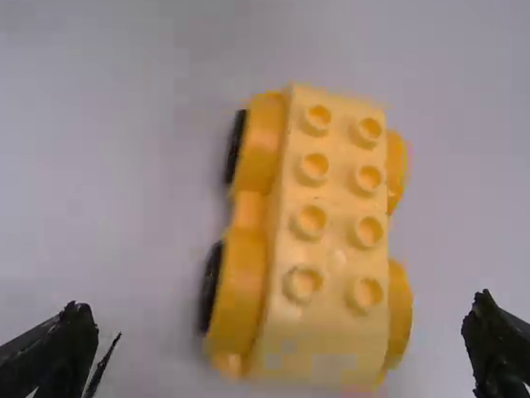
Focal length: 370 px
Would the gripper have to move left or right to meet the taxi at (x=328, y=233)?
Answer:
Compared with the jaws, the taxi at (x=328, y=233) is off to the right.
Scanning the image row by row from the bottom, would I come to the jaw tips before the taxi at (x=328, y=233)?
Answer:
Yes.
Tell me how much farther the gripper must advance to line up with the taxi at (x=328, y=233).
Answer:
Along where the gripper points, the separation between its tips and the taxi at (x=328, y=233) is 1.3 centimeters.
